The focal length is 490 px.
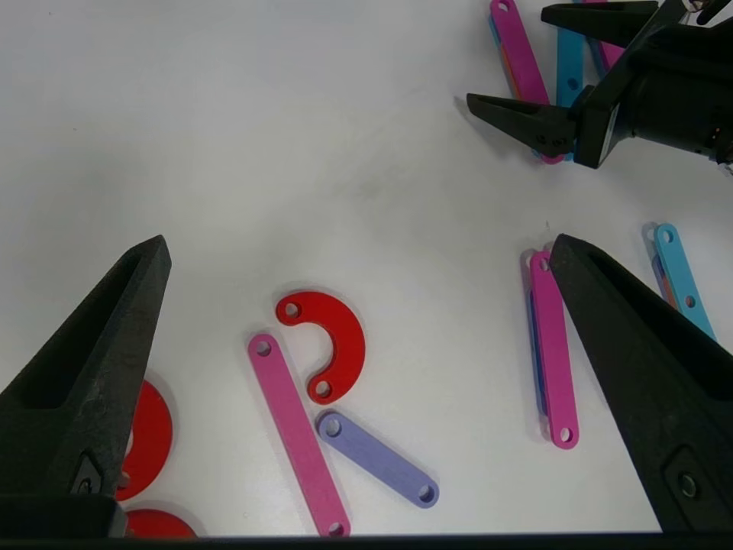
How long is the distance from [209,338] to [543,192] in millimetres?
254

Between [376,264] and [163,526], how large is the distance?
7.62 inches

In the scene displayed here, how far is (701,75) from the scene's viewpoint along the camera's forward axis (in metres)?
0.268

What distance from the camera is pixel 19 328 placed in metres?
0.252

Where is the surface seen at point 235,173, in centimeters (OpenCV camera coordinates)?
(-8.2, -6.3, 30.0)

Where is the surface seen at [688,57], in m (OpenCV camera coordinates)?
(0.168, -0.114, 0.270)

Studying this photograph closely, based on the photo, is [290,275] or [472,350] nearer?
[290,275]

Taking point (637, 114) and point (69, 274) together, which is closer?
point (69, 274)

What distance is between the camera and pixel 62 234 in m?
0.265

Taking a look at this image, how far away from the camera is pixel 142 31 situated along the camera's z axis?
0.295 meters

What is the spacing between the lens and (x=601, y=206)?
1.247 ft

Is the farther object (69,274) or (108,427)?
(69,274)

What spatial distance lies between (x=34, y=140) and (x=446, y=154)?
0.259m

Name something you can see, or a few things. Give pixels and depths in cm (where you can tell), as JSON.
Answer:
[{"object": "red half-ring", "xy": [337, 344]}, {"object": "purple bar", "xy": [376, 460], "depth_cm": 29.7}, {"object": "pink bar", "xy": [298, 435], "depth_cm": 28.3}]

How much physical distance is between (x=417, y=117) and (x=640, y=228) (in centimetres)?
19.2

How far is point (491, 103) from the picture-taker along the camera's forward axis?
328 millimetres

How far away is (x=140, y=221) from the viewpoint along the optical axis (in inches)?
10.97

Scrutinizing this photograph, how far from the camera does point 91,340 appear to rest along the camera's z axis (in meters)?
0.086
